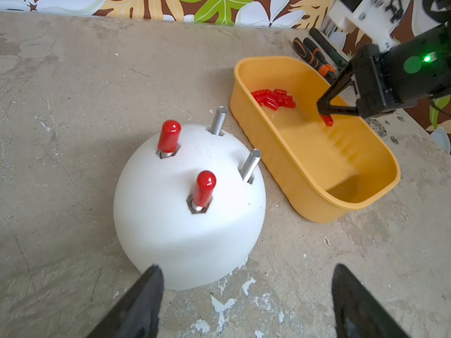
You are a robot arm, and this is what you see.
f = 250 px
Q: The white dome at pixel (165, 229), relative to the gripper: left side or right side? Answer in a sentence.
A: Aligning the TCP with the white dome at pixel (165, 229) requires a shift to the left.
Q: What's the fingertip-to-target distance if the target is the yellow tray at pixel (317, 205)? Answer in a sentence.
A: The distance separating the yellow tray at pixel (317, 205) from the fingertips is 196 mm.
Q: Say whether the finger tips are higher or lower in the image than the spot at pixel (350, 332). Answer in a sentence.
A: The finger tips are higher in the image.
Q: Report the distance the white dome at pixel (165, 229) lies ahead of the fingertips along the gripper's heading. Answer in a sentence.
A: Along the tool axis, the white dome at pixel (165, 229) sits beyond the tool tip by 48 mm.
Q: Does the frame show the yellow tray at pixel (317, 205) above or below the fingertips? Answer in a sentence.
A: In the frame, the yellow tray at pixel (317, 205) is above the fingertips.
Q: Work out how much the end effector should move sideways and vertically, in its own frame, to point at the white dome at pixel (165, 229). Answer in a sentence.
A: The in-plane displacement from the gripper axis to the white dome at pixel (165, 229) amounts to 50 mm left and 25 mm down.
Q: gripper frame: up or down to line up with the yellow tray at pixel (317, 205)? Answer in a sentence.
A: To aim directly at the yellow tray at pixel (317, 205), the end effector must shift, in its own frame, down.
